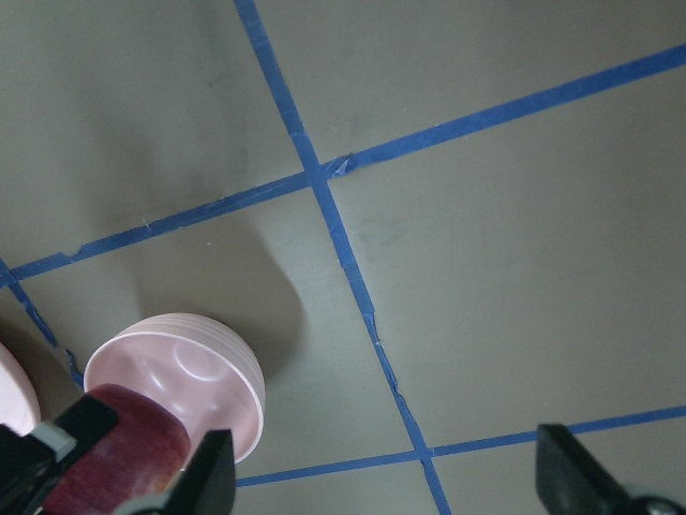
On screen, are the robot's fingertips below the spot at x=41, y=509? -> No.
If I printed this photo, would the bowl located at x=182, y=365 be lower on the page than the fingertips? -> No.
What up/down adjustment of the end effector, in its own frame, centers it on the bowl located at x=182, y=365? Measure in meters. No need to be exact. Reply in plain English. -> In the gripper's own frame, the vertical correction needed to align with the bowl located at x=182, y=365 is 0.04 meters down.
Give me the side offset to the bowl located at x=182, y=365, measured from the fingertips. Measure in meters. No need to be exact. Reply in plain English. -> The off-center distance of the bowl located at x=182, y=365 from the gripper centerline is 0.14 meters left.
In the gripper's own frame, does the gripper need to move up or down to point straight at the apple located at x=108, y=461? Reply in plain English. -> In gripper coordinates, the vertical direction toward the apple located at x=108, y=461 is down.
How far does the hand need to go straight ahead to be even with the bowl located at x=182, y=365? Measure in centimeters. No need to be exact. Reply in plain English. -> To be level with the bowl located at x=182, y=365, the gripper must still advance 21 centimeters.
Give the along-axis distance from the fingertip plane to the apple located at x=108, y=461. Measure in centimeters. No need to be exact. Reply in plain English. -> In the gripper's forward direction, the gap from the tips to the apple located at x=108, y=461 measures 8 centimeters.
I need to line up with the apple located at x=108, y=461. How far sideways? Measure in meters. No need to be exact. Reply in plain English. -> The left/right gap between the gripper fingers and the apple located at x=108, y=461 measures 0.13 meters left.
